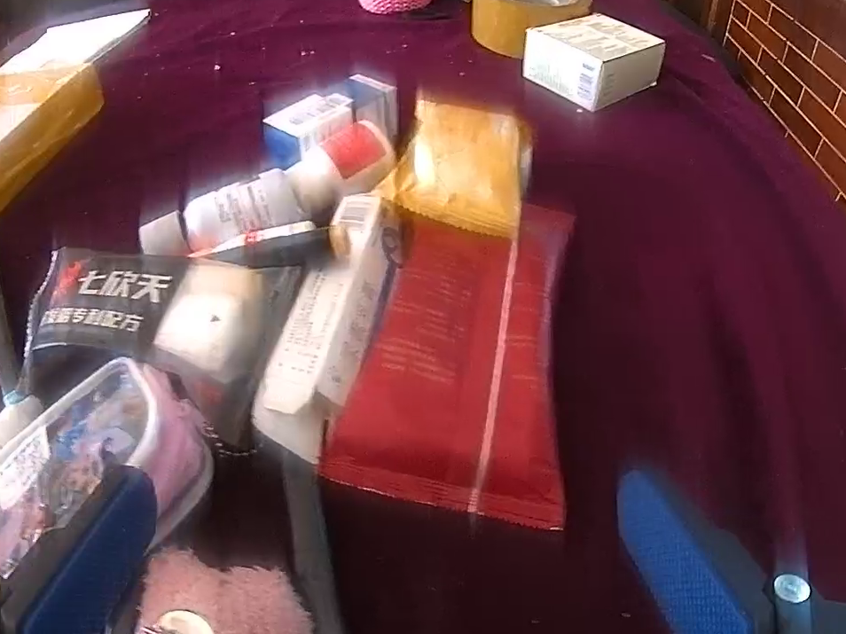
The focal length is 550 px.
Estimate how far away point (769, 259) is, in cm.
24.7
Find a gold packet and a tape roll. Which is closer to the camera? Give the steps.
Gold packet: pixel (465, 161), depth ≈ 23.0 cm
Tape roll: pixel (522, 6), depth ≈ 37.4 cm
Depths: 23.0 < 37.4
Closer to the camera: gold packet
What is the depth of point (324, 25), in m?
0.464
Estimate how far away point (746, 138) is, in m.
0.320
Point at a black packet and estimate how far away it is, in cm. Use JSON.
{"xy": [110, 302], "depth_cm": 18.9}
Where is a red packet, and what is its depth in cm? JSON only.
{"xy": [457, 357], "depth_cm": 19.4}
